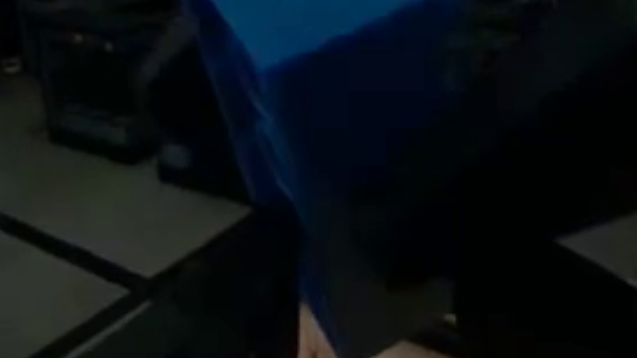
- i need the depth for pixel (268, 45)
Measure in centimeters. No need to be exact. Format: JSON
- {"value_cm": 8}
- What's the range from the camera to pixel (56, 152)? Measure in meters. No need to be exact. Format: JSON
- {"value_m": 3.04}
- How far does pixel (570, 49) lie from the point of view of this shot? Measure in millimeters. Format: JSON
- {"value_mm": 82}
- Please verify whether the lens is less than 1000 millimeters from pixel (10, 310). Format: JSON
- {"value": false}
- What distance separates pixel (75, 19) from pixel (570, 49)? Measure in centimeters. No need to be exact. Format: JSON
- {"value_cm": 316}
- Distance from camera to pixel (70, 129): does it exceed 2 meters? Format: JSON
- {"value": true}
